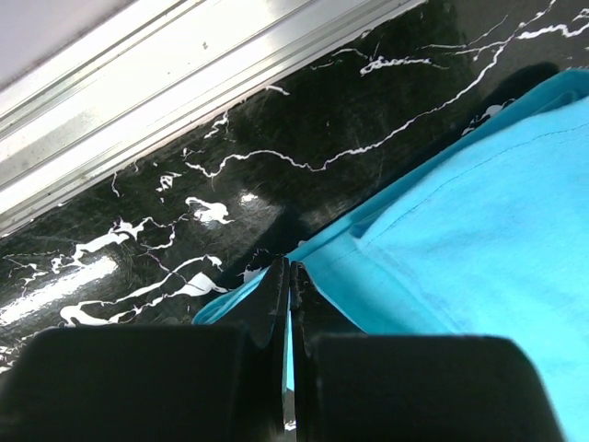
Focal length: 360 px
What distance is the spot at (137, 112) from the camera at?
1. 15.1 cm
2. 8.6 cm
1. 15.1 cm
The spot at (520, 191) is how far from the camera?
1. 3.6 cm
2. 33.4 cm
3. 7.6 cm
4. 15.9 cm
4. 15.9 cm
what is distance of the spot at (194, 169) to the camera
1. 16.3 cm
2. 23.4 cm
1. 16.3 cm
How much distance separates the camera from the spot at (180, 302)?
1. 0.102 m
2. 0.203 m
2. 0.203 m
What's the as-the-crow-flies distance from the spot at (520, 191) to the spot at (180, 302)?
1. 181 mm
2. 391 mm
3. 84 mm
1. 181 mm
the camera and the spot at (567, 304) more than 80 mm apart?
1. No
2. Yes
2. Yes
